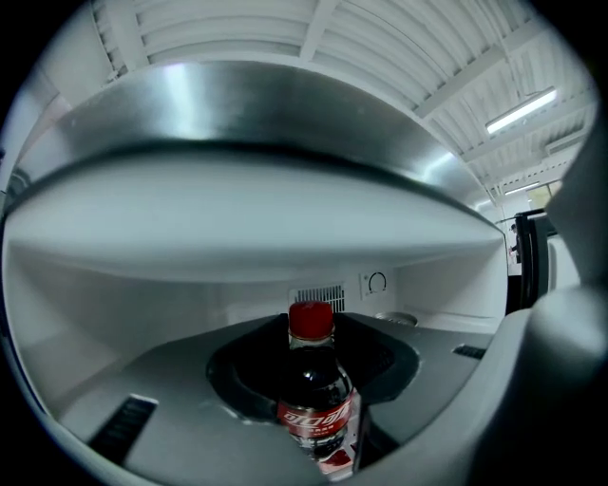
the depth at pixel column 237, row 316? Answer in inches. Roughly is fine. Roughly 7 inches
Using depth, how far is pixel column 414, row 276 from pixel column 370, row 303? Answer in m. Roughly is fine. Roughly 0.10 meters
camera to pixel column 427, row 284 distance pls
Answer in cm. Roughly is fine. Roughly 20 centimeters
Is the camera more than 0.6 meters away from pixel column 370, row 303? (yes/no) No
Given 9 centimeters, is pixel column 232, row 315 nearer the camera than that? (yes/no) No
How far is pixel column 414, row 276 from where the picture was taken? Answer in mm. Roughly 230 millimeters
